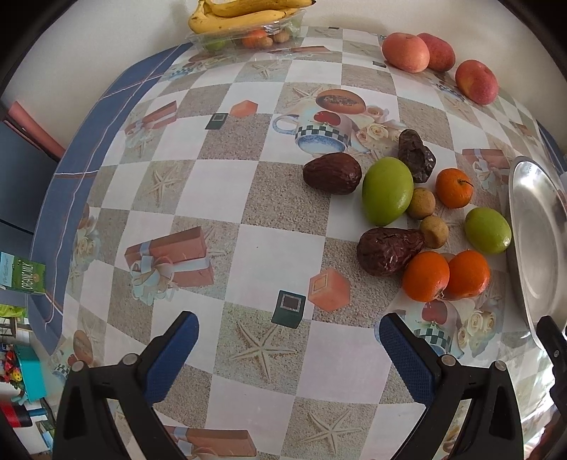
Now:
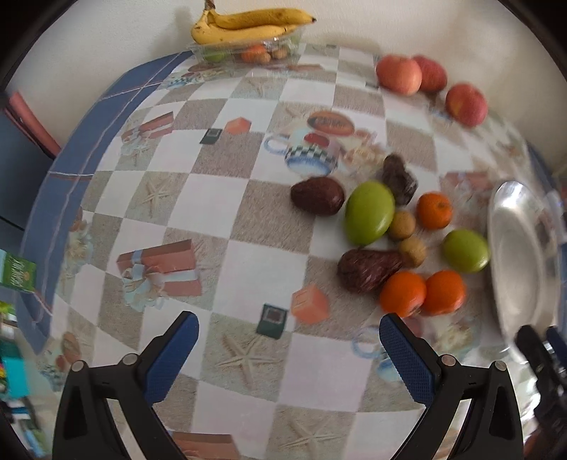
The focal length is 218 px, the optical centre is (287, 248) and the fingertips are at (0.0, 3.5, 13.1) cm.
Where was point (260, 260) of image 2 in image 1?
[274, 244]
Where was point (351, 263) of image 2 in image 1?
[372, 244]
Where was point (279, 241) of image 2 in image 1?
[293, 223]
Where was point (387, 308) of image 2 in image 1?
[410, 292]
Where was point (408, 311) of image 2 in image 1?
[433, 294]
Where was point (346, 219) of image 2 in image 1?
[364, 198]
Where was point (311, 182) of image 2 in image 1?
[325, 159]
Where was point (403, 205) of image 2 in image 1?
[422, 182]
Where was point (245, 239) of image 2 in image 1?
[257, 223]
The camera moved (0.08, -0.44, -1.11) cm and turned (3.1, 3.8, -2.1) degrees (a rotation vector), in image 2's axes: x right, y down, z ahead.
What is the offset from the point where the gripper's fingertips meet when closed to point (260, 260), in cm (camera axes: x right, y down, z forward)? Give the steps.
Same point in image 1: (274, 244)
Lens distortion: small
Without the rotation = (274, 244) rotated by (-3.1, -3.8, 2.1) degrees = (259, 255)
Disparity in y = 255 − 260 = -5 px, too small to triangulate
Estimated depth ≈ 17.6 cm
Right of the camera = (x − centre x) × depth / focal length = (260 − 287) × 17.6 / 218 = -2.2 cm
Down from the camera = (y − centre y) × depth / focal length = (260 − 248) × 17.6 / 218 = 1.0 cm
Offset = (right, down, depth) − fingertips = (-2.2, 1.0, 17.6) − (0.0, 3.5, 13.1) = (-2.2, -2.5, 4.5) cm
Would closing now pinch that exact spot? no
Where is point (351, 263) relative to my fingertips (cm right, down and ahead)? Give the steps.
Same point in image 1: (372, 244)
Lens distortion: small
Without the rotation = (372, 244) rotated by (-3.1, -3.8, 2.1) degrees = (356, 259)
Disparity in x = 356 − 351 = 5 px, too small to triangulate
Estimated depth ≈ 14.8 cm
Right of the camera ≈ 4.5 cm
Down from the camera ≈ 1.1 cm
Offset = (right, down, depth) − fingertips = (4.5, 1.1, 14.8) − (0.0, 3.5, 13.1) = (4.5, -2.4, 1.7) cm
Would closing now pinch that exact spot? no
